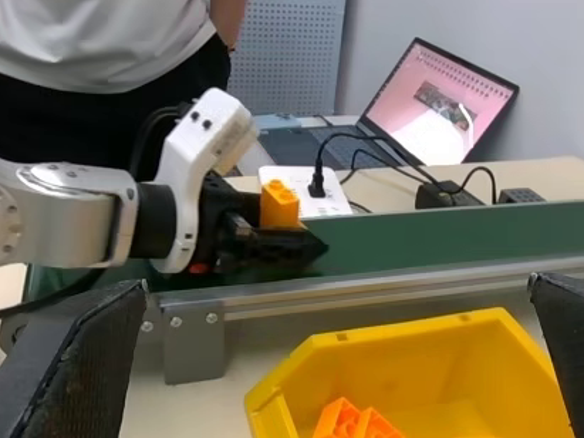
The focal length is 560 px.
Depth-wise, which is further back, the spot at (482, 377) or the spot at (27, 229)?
The spot at (482, 377) is deeper.

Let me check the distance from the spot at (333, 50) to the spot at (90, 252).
~1446 millimetres

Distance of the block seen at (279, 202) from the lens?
393 millimetres, roughly.

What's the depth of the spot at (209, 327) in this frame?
The depth is 367 millimetres.

